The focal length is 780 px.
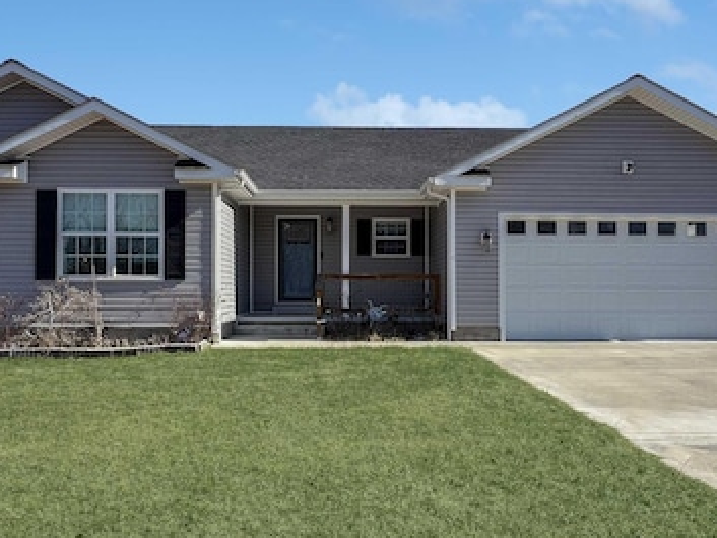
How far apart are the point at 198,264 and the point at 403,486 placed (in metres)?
9.82

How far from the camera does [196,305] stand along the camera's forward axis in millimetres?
14274

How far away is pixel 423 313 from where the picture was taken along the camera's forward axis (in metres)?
16.7

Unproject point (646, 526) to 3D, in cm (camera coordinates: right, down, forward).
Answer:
(164, 147, 440)

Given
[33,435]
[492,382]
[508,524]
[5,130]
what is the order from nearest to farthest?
[508,524] < [33,435] < [492,382] < [5,130]

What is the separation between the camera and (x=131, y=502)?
194 inches

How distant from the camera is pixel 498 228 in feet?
49.7

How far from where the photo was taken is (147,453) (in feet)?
20.4

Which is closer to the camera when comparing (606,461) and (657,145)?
(606,461)

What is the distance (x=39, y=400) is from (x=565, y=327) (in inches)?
395

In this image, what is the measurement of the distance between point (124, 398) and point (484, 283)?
820cm

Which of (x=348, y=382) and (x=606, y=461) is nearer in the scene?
(x=606, y=461)

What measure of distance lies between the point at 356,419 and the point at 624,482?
2.90m

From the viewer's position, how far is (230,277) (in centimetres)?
1580

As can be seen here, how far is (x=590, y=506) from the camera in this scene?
4769 mm

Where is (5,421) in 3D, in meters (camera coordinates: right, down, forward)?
(-3.42, 1.48, 7.68)

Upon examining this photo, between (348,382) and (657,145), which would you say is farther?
(657,145)

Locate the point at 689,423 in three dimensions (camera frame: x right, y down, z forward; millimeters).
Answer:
(3151, 1466, 7319)

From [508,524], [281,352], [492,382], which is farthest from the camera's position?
[281,352]

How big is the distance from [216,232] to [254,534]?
10533mm

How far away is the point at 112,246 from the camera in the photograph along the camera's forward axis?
1445 centimetres

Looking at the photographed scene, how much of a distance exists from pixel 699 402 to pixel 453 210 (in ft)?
24.1

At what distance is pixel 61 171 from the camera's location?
1436cm
